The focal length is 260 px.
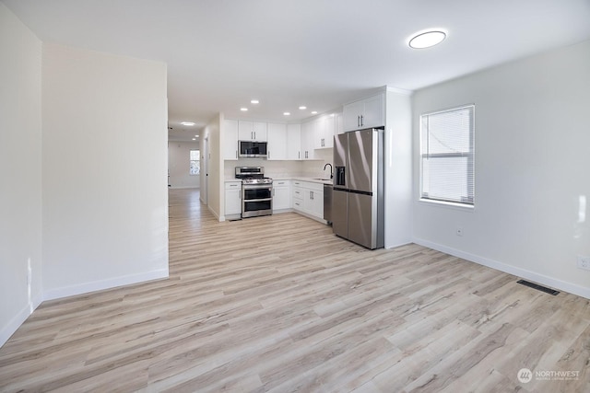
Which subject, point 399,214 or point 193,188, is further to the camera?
point 193,188

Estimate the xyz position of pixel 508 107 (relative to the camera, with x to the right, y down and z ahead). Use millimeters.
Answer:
(2469, -1035, 2969)

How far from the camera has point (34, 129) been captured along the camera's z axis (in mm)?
2266

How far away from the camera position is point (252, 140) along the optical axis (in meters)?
6.45

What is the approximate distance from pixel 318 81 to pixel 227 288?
287cm

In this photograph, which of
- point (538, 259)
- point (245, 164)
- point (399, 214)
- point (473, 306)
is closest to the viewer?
point (473, 306)

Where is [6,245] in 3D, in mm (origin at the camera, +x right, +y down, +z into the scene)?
(-2147, 364, 1912)

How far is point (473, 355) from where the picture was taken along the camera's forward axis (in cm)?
174

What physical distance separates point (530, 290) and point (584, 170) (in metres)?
1.28

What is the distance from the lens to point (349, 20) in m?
2.04

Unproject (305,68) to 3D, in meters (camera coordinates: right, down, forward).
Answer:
(0.13, -1.52, 3.05)

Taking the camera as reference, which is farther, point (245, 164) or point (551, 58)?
point (245, 164)

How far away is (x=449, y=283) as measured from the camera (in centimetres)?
281

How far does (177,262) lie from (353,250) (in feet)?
8.17

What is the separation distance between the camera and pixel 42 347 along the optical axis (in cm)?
182

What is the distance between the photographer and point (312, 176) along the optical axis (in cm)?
691

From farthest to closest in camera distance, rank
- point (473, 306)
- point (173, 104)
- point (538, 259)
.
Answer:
point (173, 104)
point (538, 259)
point (473, 306)

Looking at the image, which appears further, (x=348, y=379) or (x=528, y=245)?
(x=528, y=245)

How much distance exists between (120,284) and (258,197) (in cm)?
383

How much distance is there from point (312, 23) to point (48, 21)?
2.12 meters

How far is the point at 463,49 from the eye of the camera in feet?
8.34

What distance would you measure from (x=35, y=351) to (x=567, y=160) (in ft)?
15.8

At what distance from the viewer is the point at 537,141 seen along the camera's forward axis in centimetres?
276
